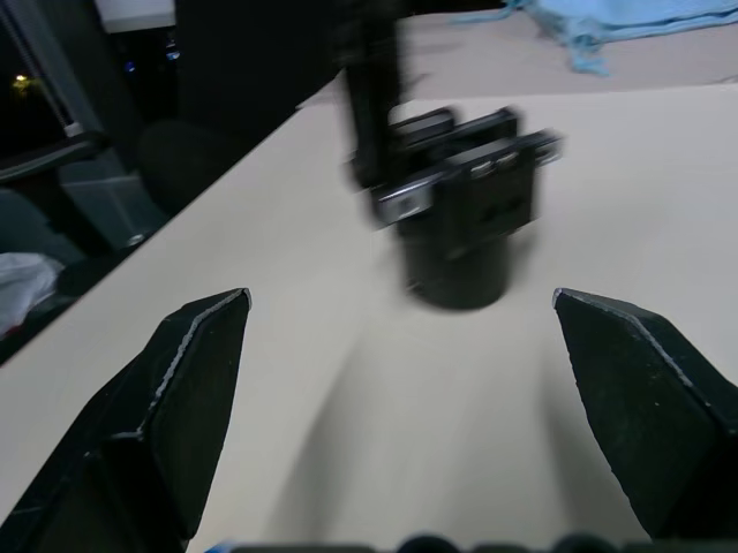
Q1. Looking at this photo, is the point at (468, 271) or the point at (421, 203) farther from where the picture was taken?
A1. the point at (468, 271)

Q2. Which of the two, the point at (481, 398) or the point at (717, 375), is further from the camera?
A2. the point at (481, 398)

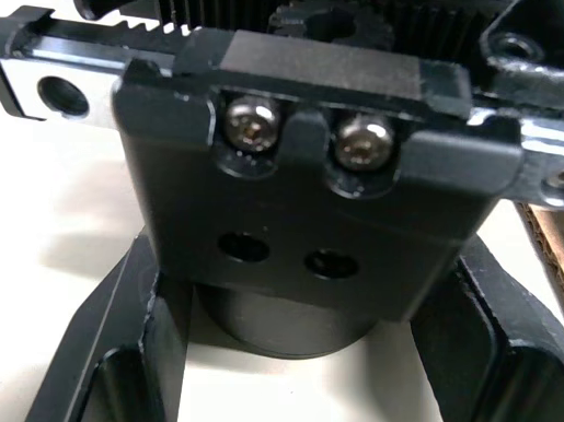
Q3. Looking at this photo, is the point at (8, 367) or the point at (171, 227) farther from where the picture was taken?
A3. the point at (8, 367)

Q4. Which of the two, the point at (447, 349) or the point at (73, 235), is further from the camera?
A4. the point at (73, 235)

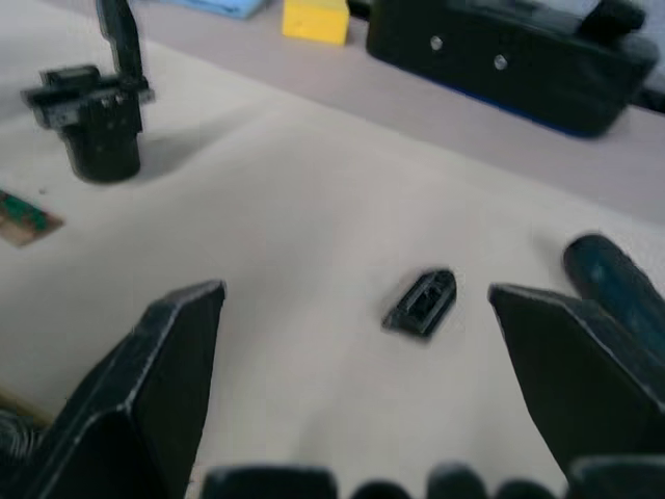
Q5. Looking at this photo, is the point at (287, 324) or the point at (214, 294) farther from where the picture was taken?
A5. the point at (287, 324)

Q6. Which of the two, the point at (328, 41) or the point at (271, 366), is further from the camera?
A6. the point at (328, 41)

